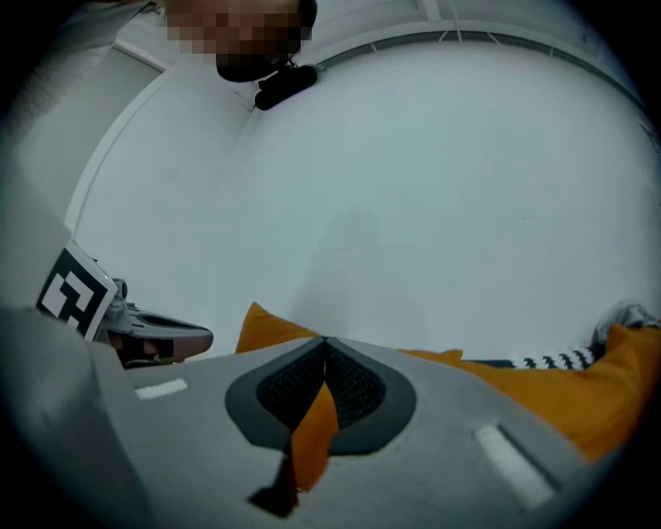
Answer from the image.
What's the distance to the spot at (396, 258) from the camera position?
About 41.5 centimeters.
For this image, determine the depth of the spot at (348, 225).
About 50.4 centimeters.
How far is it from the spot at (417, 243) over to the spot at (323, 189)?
About 40.4 centimeters.
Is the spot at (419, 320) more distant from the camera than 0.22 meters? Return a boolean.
True
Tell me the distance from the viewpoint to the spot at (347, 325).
About 44.1 centimeters.
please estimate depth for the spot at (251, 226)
About 77.2 centimeters.
